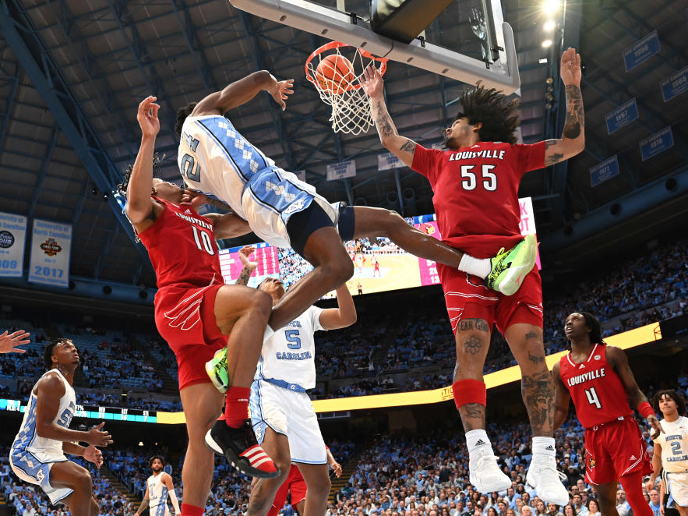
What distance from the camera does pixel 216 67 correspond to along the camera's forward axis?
21821mm

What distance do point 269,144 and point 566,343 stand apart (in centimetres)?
1324

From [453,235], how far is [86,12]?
19.2 m

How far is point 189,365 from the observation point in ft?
14.1

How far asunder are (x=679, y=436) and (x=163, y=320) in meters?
6.15

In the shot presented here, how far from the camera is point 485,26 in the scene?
678 centimetres

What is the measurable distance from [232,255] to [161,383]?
919 centimetres

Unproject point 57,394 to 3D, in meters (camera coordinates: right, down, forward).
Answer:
(-2.61, 1.25, 5.95)

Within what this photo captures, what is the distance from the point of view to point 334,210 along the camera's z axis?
13.1 ft

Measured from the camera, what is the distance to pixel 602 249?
27.7 meters

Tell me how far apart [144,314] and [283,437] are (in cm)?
2898

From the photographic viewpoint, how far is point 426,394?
24301mm

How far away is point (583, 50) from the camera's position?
2124cm

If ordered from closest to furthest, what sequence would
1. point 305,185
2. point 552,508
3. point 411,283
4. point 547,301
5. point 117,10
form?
point 305,185, point 552,508, point 117,10, point 411,283, point 547,301

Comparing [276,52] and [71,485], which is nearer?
[71,485]

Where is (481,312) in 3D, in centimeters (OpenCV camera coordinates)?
(90, 36, 428)

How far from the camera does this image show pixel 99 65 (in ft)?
70.8

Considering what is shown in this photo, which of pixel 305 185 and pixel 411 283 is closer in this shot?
pixel 305 185

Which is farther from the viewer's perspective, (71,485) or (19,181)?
(19,181)

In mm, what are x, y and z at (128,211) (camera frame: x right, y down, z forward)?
(-1438, -309, 4345)

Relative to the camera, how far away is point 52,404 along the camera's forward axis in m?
5.91

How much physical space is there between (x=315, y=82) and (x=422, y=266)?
14.1 meters

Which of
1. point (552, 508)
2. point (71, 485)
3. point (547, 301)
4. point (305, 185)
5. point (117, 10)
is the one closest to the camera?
point (305, 185)
